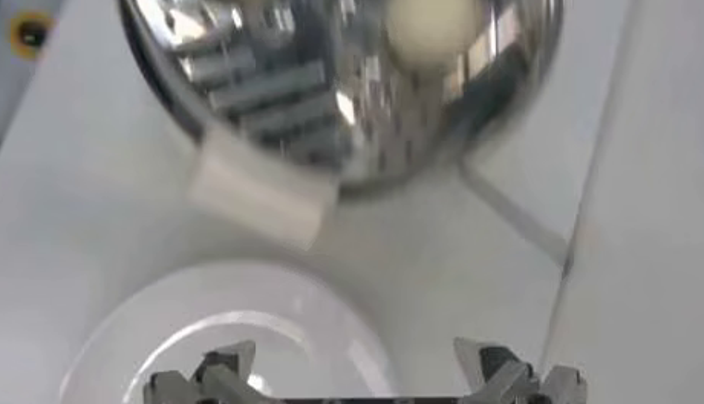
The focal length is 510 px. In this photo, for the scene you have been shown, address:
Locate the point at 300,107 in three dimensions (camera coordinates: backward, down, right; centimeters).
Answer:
(-36.6, -6.7, -3.7)

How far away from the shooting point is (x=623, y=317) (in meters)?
0.57

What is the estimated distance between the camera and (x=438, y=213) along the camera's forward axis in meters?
0.55

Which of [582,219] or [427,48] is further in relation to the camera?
[582,219]

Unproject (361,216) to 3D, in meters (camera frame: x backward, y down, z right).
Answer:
(-0.526, 0.016, 0.010)

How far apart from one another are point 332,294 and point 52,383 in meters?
0.26

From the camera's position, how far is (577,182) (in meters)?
0.62

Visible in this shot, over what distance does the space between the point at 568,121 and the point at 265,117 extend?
41.8 centimetres

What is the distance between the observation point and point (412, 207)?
545 mm

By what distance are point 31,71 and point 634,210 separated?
0.98m

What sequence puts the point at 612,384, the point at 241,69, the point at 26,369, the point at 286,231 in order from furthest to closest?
the point at 612,384, the point at 26,369, the point at 241,69, the point at 286,231

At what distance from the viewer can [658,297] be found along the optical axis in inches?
22.86

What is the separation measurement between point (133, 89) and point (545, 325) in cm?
50.7

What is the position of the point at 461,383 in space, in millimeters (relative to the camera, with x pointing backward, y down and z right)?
(-540, 197, 119)

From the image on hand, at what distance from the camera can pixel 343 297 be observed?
1.663ft

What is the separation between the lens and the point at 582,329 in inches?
22.36

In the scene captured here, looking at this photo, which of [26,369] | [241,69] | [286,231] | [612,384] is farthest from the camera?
[612,384]

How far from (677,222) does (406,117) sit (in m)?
0.40

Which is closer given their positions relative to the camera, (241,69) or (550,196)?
(241,69)

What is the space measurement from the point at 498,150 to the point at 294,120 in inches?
11.99

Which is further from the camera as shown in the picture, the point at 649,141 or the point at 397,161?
the point at 649,141

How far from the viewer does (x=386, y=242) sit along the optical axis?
531mm

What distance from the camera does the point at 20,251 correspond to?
423mm
